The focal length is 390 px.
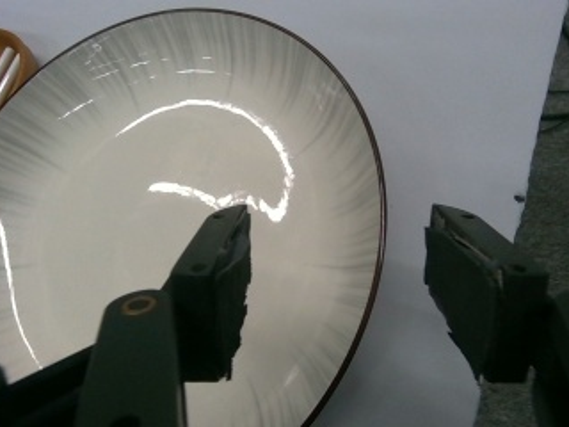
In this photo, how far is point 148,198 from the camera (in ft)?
0.564

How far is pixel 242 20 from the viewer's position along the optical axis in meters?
0.152

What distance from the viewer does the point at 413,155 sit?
0.488ft

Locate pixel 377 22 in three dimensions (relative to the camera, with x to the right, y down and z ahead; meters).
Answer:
(0.042, -0.086, 0.171)

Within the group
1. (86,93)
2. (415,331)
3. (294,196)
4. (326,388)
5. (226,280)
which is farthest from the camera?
(86,93)

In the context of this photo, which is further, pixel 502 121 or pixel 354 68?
pixel 354 68

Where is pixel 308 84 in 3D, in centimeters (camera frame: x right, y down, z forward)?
(0.9, -4.8, 14.3)

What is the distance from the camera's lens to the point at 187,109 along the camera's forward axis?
0.178 m

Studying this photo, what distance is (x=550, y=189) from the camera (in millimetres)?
747

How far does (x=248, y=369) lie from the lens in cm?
13.2

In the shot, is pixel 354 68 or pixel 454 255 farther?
pixel 354 68

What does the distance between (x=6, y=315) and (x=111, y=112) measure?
0.316 ft

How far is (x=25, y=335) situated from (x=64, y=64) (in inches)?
4.56

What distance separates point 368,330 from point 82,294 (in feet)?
0.387

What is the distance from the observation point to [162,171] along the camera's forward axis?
0.175 metres

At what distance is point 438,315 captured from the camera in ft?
0.426

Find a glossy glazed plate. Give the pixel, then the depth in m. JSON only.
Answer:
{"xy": [152, 221], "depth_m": 0.168}
